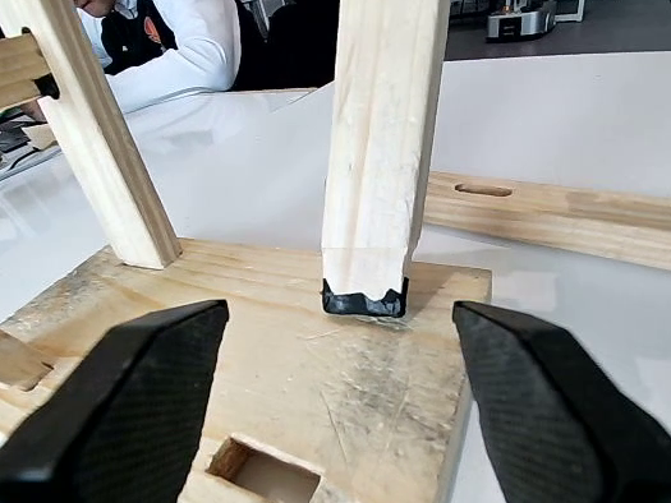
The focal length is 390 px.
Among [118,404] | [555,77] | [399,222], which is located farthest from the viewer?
[555,77]

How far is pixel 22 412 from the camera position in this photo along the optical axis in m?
0.146

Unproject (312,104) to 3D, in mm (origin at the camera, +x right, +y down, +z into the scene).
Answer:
(-31, -197, 541)

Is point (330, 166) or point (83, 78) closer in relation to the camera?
point (330, 166)

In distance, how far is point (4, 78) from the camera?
0.176 meters

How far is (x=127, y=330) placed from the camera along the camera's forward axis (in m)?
0.070

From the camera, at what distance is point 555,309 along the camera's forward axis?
0.168m

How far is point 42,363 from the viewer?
6.35 inches

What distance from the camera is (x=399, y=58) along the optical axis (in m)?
0.136

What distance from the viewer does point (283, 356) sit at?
148 millimetres

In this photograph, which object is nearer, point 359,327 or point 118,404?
point 118,404

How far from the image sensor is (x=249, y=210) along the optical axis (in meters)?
0.314

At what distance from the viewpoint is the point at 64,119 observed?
0.671ft

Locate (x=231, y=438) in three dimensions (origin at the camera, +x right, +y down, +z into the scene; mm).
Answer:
(-34, 62, 123)

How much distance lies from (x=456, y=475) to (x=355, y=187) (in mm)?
105

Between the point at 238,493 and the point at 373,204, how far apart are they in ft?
0.344

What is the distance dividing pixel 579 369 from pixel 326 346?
9.9 cm

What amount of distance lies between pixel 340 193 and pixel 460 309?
0.243 feet

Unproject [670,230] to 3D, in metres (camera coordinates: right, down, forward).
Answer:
(0.140, -0.009, 0.164)

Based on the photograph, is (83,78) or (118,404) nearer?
(118,404)

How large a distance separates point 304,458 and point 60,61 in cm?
20.8

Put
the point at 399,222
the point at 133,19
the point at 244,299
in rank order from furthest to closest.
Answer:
the point at 133,19 > the point at 244,299 > the point at 399,222

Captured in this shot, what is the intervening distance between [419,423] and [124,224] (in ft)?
0.632
